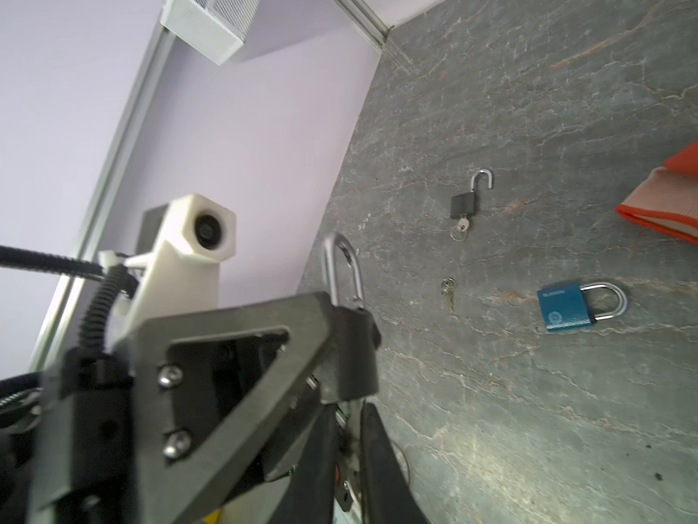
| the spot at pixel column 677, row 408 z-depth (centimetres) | 22 |
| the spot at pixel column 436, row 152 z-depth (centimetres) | 46 |
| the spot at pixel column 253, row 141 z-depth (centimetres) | 61 |
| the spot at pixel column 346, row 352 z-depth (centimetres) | 10 |
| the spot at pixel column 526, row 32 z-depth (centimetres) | 39 |
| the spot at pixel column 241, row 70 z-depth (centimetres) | 57 |
